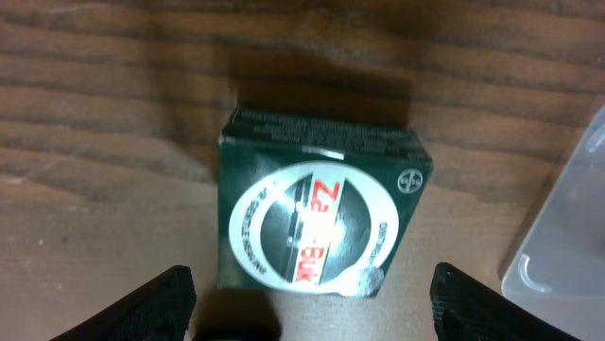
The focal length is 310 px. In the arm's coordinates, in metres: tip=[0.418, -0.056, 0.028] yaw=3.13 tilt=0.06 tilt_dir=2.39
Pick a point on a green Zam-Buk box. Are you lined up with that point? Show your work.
Green Zam-Buk box: pixel (322, 179)
Spot straight below the gripper: (301, 257)
Error right in the image: about 0.007 m
Error up in the image: about 0.030 m
Image right, in the arm's axes = (cos(yaw), sin(yaw)) = (cos(3.13), sin(3.13)) = (-1.000, 0.012)
Image up, in the arm's axes = (-sin(yaw), cos(yaw)) = (-0.012, -1.000)
Move = error right * image right + error up * image up = 0.007 * (-1.000, 0.012) + 0.030 * (-0.012, -1.000) = (-0.007, -0.030) m
New position = tip + move = (0.418, -0.056) + (-0.007, -0.030) = (0.411, -0.086) m
Distance to move = sqrt((-0.007)^2 + (-0.030)^2) = 0.031 m
Lined up (within 0.02 m)? 0.031 >= 0.02, so no
